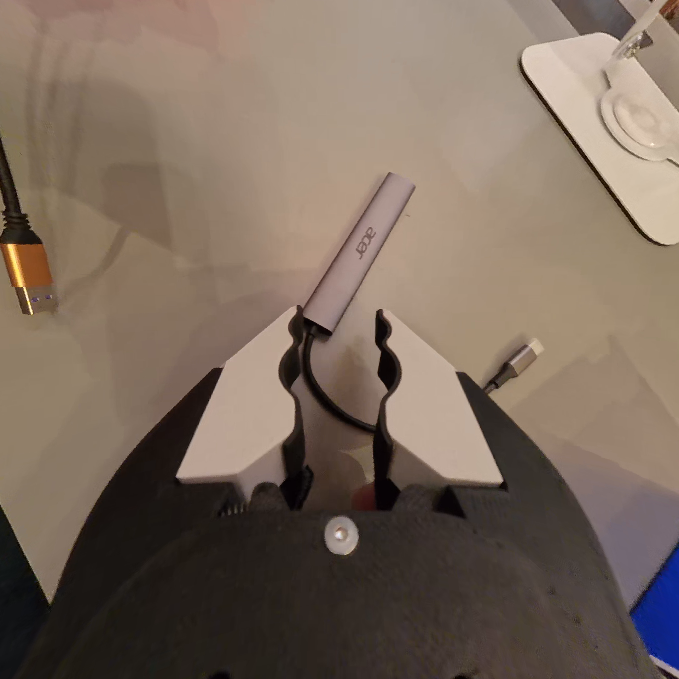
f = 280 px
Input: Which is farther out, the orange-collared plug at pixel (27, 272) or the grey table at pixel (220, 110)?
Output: grey table
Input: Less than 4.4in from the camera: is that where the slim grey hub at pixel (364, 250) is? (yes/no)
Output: No.
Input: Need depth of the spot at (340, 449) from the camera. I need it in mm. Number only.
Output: 149
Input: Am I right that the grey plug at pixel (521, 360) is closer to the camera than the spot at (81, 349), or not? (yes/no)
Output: No.
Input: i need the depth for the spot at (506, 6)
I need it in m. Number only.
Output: 0.288
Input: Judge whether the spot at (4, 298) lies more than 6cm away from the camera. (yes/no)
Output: Yes.
